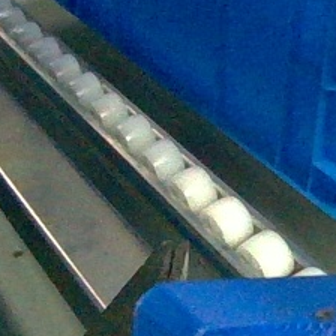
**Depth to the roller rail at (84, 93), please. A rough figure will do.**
50 cm

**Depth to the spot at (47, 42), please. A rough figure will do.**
57 cm

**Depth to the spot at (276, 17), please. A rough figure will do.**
33 cm

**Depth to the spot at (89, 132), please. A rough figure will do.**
48 cm

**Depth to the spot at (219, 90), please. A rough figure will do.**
42 cm

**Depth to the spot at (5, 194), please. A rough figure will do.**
40 cm

